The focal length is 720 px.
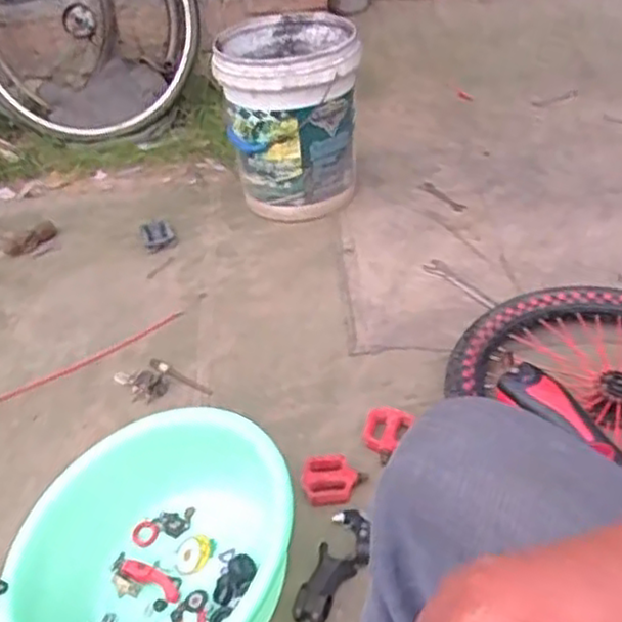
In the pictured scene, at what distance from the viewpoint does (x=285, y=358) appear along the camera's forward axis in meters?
1.247

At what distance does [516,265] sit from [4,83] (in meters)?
1.528

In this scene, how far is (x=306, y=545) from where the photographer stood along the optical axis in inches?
36.93

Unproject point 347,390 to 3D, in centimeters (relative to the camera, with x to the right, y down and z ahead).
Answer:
(5.8, 12.7, 114.6)

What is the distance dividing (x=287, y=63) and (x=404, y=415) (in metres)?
0.765

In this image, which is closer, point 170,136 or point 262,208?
point 262,208

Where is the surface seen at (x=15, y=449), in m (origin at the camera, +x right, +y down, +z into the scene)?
(-0.453, 0.213, 1.094)

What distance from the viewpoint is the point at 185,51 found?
2.065 m

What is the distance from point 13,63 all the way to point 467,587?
224.4 cm

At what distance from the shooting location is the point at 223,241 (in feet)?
4.849

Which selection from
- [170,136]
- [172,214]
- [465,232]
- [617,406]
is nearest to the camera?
[617,406]

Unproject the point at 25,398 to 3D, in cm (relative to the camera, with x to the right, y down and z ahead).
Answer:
(-47.1, 14.4, 117.6)

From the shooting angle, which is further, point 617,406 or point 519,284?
point 519,284

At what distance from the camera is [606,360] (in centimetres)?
117.9

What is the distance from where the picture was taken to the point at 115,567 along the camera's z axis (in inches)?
37.07

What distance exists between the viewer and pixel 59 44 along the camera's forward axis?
2.135 meters

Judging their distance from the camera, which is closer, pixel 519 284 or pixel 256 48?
pixel 519 284

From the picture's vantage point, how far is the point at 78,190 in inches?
70.78

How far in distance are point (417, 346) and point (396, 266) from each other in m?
0.251

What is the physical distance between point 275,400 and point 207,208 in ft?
2.284

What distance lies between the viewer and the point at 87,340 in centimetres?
136.1

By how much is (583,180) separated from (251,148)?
781 millimetres

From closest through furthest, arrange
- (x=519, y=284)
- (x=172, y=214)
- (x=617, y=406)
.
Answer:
(x=617, y=406)
(x=519, y=284)
(x=172, y=214)
